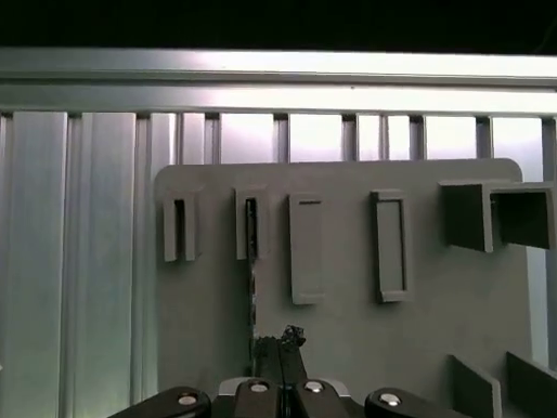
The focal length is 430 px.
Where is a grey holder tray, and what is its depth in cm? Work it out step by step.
Location: (394, 259)
Edges: (158, 296), (527, 291)
Span in pixels = √((527 - 158)² + (296 - 291)²) = 369 px
True span ≈ 20.6 cm
Depth = focal length · true span / span in pixels = 430 · 20.6 / 369 = 24.0 cm
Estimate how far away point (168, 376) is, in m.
0.23
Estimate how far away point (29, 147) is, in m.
0.24
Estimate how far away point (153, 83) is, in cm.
24.8
